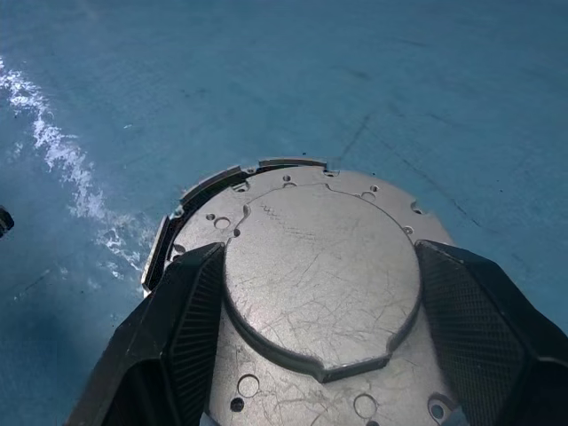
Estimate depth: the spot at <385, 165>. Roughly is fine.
The photo places the spot at <385, 165> at a depth of 188 mm.
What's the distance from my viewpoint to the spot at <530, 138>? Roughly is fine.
The distance between the camera and the spot at <530, 138> comes out to 195 mm.
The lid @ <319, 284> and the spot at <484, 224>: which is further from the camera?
Checking the lid @ <319, 284> against the spot at <484, 224>, the farther from the camera turns out to be the spot at <484, 224>.
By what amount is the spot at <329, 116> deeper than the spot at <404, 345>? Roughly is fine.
The depth of the spot at <329, 116> minus the depth of the spot at <404, 345> comes out to 128 mm.
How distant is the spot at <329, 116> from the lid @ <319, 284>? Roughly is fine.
The distance separating the lid @ <319, 284> and the spot at <329, 116> is roughly 147 mm.
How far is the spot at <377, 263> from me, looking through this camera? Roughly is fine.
Relative to the camera, the spot at <377, 263> sits at a depth of 96 mm.
